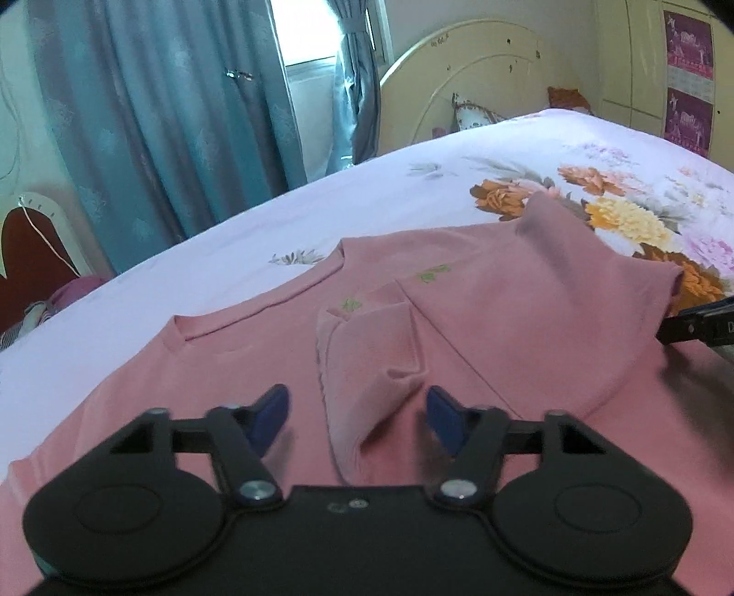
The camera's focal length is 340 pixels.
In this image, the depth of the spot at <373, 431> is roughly 16.8 centimeters.
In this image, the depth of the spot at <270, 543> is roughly 4.6 centimeters.
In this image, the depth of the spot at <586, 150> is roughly 45.7 centimeters.
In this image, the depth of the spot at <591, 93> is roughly 159.6 centimeters.
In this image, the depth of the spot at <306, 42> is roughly 96.8 centimeters.
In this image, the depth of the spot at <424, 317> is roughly 22.7 centimeters.
